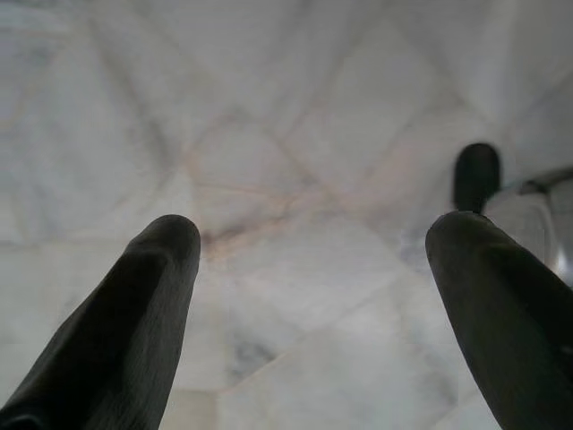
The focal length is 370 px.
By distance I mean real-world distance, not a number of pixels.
* **dist the spot at (309, 22) to the spot at (226, 176):** 0.28 meters.
* **camera range gap the spot at (4, 321) over the spot at (309, 22):** 0.23 meters.
* **the spot at (226, 176) depth from viewpoint:** 0.62 meters.
* **the spot at (239, 331)-the spot at (364, 24) closer to camera:** The spot at (364, 24).
